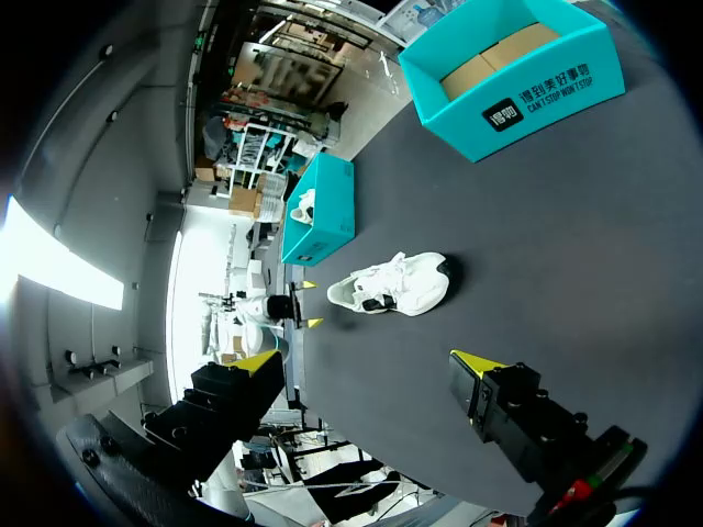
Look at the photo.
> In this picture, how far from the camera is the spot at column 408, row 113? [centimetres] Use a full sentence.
The spot at column 408, row 113 sits 53.7 centimetres from the camera.
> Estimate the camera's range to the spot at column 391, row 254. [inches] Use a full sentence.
Along the camera's viewing axis, the spot at column 391, row 254 is 21.5 inches out.
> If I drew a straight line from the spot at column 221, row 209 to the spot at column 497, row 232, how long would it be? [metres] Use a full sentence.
The real-world distance between the spot at column 221, row 209 and the spot at column 497, row 232 is approximately 5.238 metres.
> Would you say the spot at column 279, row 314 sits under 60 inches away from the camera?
Yes
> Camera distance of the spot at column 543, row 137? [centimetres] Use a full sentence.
The spot at column 543, row 137 lies at roughly 24.1 centimetres from the camera.
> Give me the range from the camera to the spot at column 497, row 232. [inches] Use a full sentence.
In camera coordinates, the spot at column 497, row 232 has a depth of 12.8 inches.
